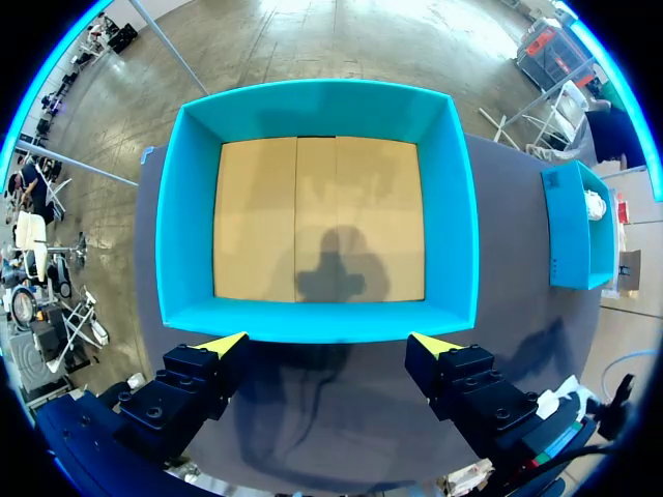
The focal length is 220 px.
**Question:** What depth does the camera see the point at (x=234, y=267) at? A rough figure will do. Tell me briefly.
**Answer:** Around 34 centimetres.

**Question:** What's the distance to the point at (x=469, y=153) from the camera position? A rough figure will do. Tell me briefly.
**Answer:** Looks like 35 centimetres.

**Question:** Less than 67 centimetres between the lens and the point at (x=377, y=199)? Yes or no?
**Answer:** Yes

